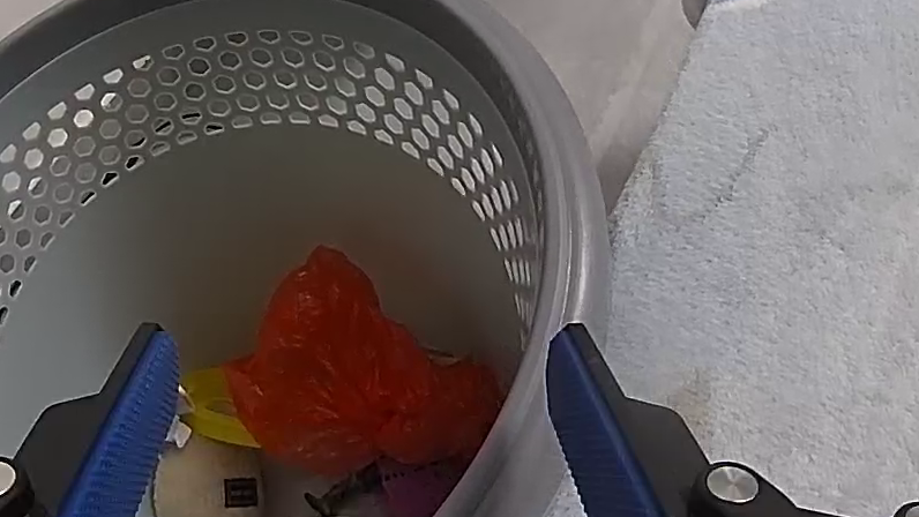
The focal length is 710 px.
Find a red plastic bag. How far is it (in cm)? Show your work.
Pixel: (335, 387)
Opposite edges: (262, 319), (438, 460)
Size in the image = √((438 − 262)² + (460 − 319)²) = 226 px
Real size ≈ 11.0 cm
Depth = focal length × real size ÷ size in the image = 710 × 11.0 ÷ 226 = 34.6 cm
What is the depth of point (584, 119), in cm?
75.9
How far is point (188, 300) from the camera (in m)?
0.372
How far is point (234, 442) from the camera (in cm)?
36.0
